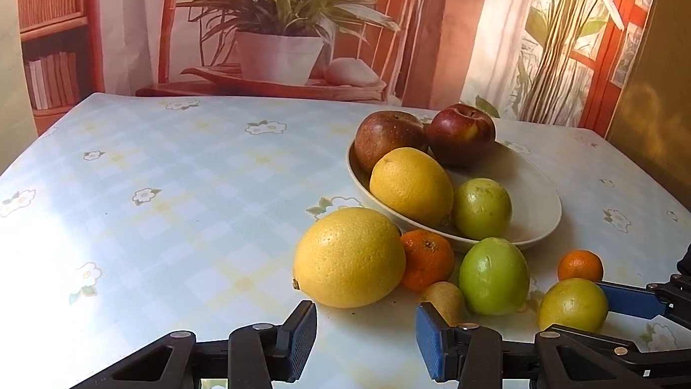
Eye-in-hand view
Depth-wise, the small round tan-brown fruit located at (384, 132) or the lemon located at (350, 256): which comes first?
The lemon.
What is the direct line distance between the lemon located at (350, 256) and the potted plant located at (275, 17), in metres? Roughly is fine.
0.45 metres.
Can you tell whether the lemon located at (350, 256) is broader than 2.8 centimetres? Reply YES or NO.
YES.
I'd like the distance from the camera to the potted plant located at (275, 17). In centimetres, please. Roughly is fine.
48 centimetres.
